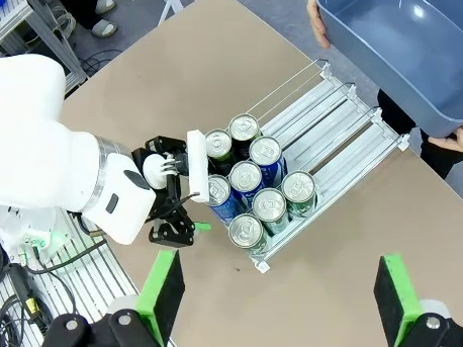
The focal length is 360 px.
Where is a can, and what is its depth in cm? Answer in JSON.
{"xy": [266, 153], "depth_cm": 57.6}
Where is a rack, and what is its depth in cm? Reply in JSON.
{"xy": [333, 138], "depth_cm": 72.0}
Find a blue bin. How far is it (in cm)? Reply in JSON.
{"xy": [426, 38], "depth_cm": 54.0}
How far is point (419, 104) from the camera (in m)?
0.45
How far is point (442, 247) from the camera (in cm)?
62.0
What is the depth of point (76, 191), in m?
0.33
